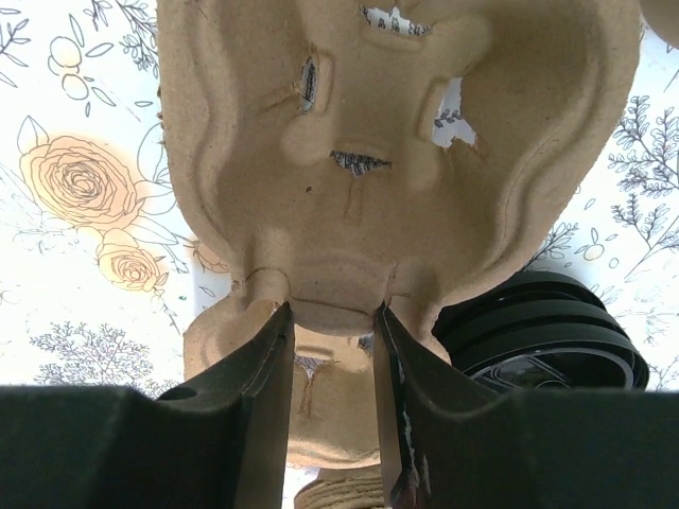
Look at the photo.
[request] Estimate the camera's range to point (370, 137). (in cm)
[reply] 14.1 centimeters.
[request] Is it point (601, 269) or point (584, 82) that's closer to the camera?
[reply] Point (584, 82).
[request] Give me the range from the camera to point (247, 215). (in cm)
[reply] 12.6 centimeters.
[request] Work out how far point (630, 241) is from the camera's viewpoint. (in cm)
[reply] 18.4 centimeters.
